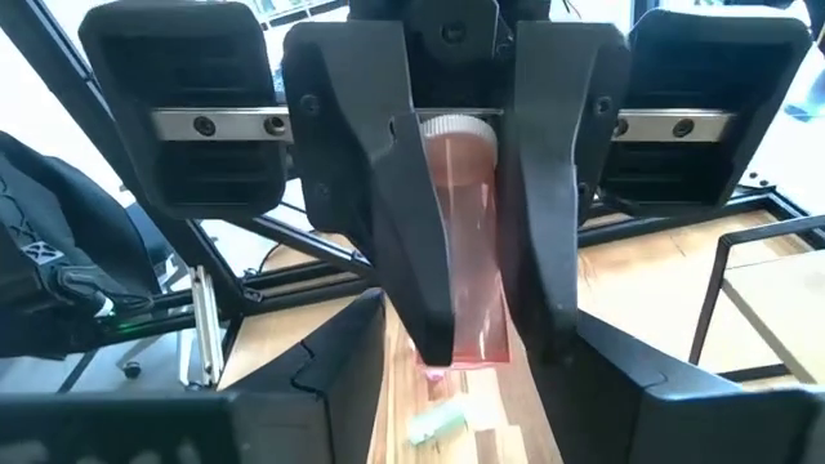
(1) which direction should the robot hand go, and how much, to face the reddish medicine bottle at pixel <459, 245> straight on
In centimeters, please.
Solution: left: 0.1, up: 1.6
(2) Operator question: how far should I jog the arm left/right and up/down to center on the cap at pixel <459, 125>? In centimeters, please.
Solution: left: 0.1, up: 4.3
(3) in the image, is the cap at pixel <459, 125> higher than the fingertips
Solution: yes
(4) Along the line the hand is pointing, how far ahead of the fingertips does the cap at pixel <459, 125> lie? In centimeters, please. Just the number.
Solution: 1.6
